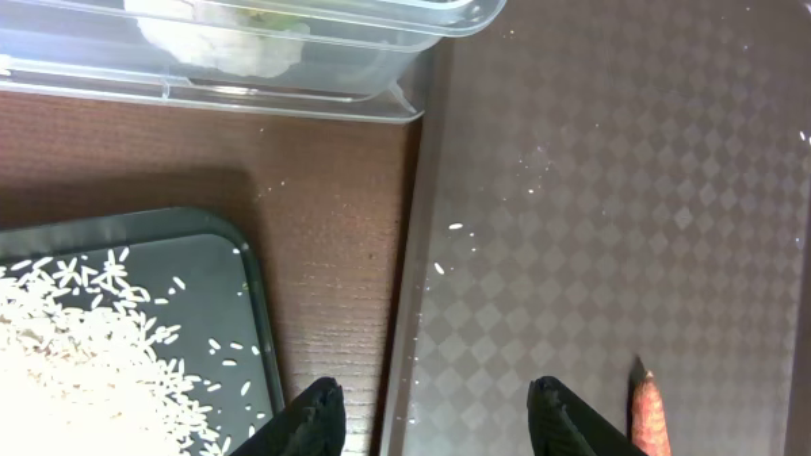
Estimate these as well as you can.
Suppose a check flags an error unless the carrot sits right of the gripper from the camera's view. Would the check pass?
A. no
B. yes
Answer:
B. yes
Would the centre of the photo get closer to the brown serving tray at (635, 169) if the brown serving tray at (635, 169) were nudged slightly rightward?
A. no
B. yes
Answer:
A. no
